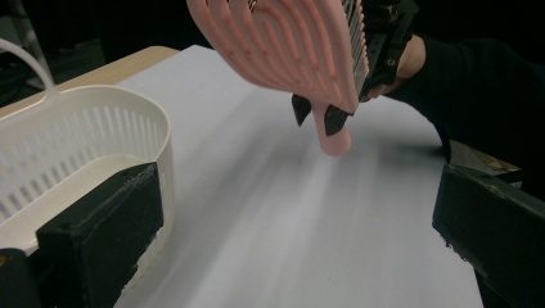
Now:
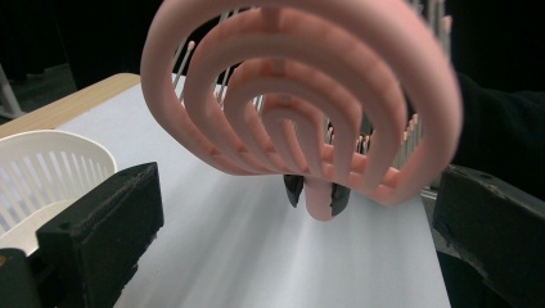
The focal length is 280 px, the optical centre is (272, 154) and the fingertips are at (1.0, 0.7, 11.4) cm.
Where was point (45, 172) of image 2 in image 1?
[100, 125]
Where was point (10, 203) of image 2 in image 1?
[70, 151]
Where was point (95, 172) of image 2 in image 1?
[144, 127]
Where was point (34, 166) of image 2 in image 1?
[91, 118]
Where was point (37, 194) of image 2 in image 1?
[91, 146]
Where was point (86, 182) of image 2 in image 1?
[134, 138]
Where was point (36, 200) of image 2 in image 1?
[90, 152]
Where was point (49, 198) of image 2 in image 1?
[101, 150]
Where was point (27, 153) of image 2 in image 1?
[86, 105]
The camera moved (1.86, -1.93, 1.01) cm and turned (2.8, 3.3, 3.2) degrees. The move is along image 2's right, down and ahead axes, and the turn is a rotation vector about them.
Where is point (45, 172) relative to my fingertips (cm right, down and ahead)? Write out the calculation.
Match in image 1: (100, 125)
Lens distortion: small
Without the rotation = (100, 125) rotated by (-2.8, -3.3, -3.2) degrees = (77, 148)
Parallax in x = 77 - 45 = 32 px
Pixels from centre = 77 - 272 = -195 px
Depth = (focal length * move right - pixels from centre * move ahead) / parallax = (280 * 1.86 - (-195) * 1.01) / 32 = (520.8 - (-196.95)) / 32 = 717.75 / 32 = 22.4 cm
Right of the camera: about -18.4 cm
Down from the camera: about 1.5 cm
From the fingertips = (right, down, depth) - fingertips = (-18.4, 1.5, 22.4) - (1.0, 0.7, 11.4) = (-19.4, 0.8, 11.0) cm
Between the fingers? no
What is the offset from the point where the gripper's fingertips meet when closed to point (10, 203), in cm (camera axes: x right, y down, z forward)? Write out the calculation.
Match in image 1: (70, 151)
Lens distortion: small
Without the rotation = (70, 151) rotated by (-2.8, -3.3, -3.2) degrees = (45, 177)
Parallax in x = 45 - 10 = 35 px
Pixels from centre = 45 - 272 = -227 px
Depth = (focal length * move right - pixels from centre * move ahead) / parallax = (280 * 1.86 - (-227) * 1.01) / 35 = (520.8 - (-229.27)) / 35 = 750.07 / 35 = 21.4 cm
Right of the camera: about -20.2 cm
Down from the camera: about 3.8 cm
From the fingertips = (right, down, depth) - fingertips = (-20.2, 3.8, 21.4) - (1.0, 0.7, 11.4) = (-21.2, 3.1, 10.0) cm
Between the fingers? no
